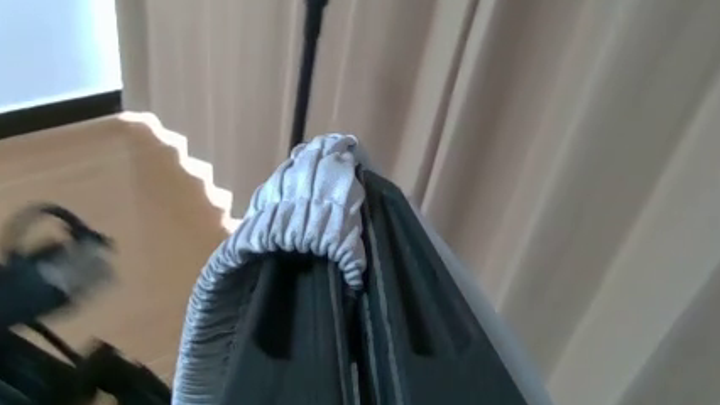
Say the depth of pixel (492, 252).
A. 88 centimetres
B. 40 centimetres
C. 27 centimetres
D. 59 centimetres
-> A
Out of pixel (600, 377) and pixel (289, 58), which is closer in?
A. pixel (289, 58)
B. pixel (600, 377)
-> B
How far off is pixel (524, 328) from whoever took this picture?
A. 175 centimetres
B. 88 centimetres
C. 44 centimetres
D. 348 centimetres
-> B
